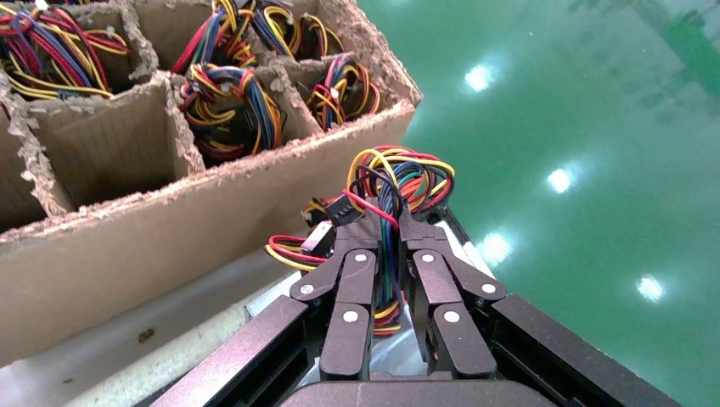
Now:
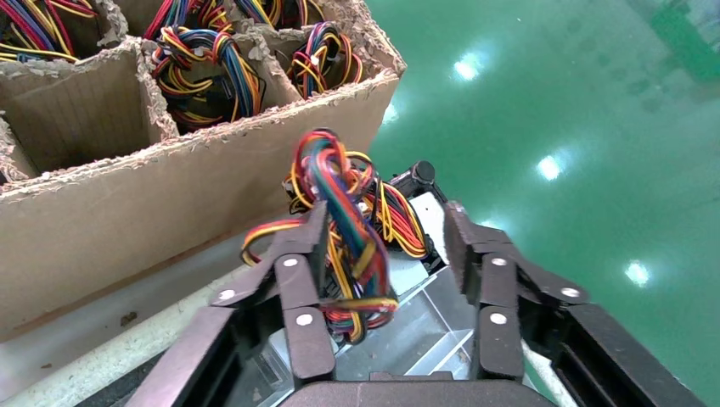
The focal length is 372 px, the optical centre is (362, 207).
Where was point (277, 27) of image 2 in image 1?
[297, 57]
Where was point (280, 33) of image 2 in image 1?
[301, 64]
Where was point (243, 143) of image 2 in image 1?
[265, 176]
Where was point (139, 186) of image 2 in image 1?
[167, 218]
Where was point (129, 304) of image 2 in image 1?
[148, 322]
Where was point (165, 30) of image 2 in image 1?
[194, 67]
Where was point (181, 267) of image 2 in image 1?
[198, 285]
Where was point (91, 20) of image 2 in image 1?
[124, 55]
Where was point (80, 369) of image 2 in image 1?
[104, 392]
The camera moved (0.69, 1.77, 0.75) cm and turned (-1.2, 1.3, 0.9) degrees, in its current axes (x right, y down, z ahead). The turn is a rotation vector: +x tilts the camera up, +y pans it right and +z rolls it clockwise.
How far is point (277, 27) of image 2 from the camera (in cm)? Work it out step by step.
Match in image 1: (297, 57)
Lens distortion: small
With the camera's turn undone = (297, 57) rotated by (1.2, -1.3, -0.9) degrees = (285, 48)
Disparity in y = 48 - 27 = 21 px
Pixels from centre = 48 - 207 = -159 px
Depth = (focal length * move down - pixels from centre * move ahead) / disparity = (372 * 1.77 - (-159) * 0.75) / 21 = (658.44 - (-119.25)) / 21 = 777.69 / 21 = 37.0 cm
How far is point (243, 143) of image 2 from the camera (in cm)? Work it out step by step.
Match in image 1: (265, 176)
Lens distortion: small
With the camera's turn undone = (265, 176) rotated by (1.2, -1.3, -0.9) degrees = (255, 170)
Disparity in y = 170 - 143 = 27 px
Pixels from centre = 170 - 207 = -37 px
Depth = (focal length * move down - pixels from centre * move ahead) / disparity = (372 * 1.77 - (-37) * 0.75) / 27 = (658.44 - (-27.75)) / 27 = 686.19 / 27 = 25.4 cm
